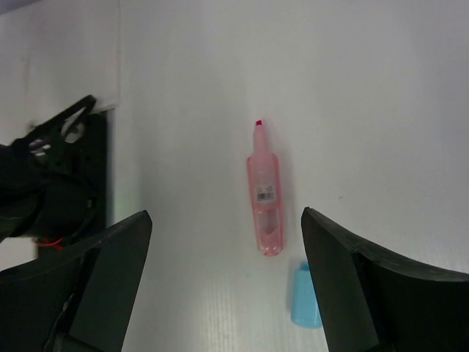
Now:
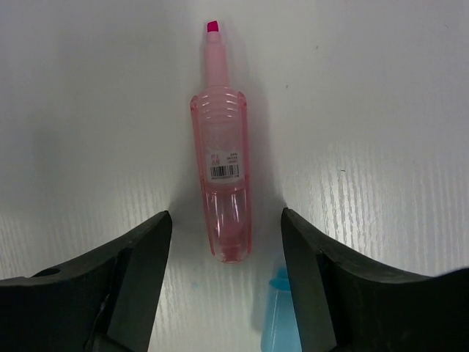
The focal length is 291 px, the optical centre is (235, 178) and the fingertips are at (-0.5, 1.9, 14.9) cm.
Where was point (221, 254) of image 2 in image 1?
[263, 249]
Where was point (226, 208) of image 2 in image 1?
[266, 219]
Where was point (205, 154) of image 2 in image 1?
[254, 187]
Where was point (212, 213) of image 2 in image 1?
[258, 222]
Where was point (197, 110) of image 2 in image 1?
[250, 164]
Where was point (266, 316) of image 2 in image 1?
[294, 296]
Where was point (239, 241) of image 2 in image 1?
[275, 241]
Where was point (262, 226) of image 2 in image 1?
[290, 233]
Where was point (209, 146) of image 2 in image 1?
[256, 182]
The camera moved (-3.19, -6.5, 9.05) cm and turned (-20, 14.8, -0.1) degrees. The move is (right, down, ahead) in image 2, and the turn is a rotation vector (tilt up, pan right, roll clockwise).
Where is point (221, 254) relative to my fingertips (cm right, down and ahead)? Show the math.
Same point in image 1: (263, 249)
Lens distortion: small
With the camera's turn undone = (263, 249) rotated by (20, -14.8, 0.1) degrees = (187, 146)
Disparity in y = 146 - 254 = -108 px
Pixels from centre = 146 - 178 = -32 px
Depth = (focal length · move down - pixels from centre · move ahead) / disparity = (291 · (-6.5) - (-32) · 9.05) / (-108) = (-1891.5 - (-289.6)) / (-108) = -1601.9 / (-108) = 14.8 cm
Right of the camera = (x - centre x) · depth / focal length = (221 - 235) · 14.8 / 291 = -0.7 cm
Down from the camera = (y - centre y) · depth / focal length = (254 - 178) · 14.8 / 291 = 3.9 cm
Offset = (right, down, depth) - fingertips = (-0.7, 3.9, 14.8) - (-0.5, 1.9, 14.9) = (-0.2, 2.0, -0.1) cm
If I closed now, would that point be between the fingertips? maybe
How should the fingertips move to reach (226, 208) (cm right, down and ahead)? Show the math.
Same point in image 1: (266, 219)
Lens distortion: small
With the camera's turn undone = (266, 219) rotated by (20, -14.8, 0.1) degrees = (190, 116)
Disparity in y = 116 - 208 = -92 px
Pixels from centre = 116 - 178 = -62 px
Depth = (focal length · move down - pixels from centre · move ahead) / disparity = (291 · (-6.5) - (-62) · 9.05) / (-92) = (-1891.5 - (-561.1)) / (-92) = -1330.4 / (-92) = 14.5 cm
Right of the camera = (x - centre x) · depth / focal length = (226 - 235) · 14.5 / 291 = -0.4 cm
Down from the camera = (y - centre y) · depth / focal length = (208 - 178) · 14.5 / 291 = 1.5 cm
Offset = (right, down, depth) - fingertips = (-0.4, 1.5, 14.5) - (-0.5, 1.9, 14.9) = (0.1, -0.4, -0.4) cm
If I closed now, would that point be between the fingertips? yes
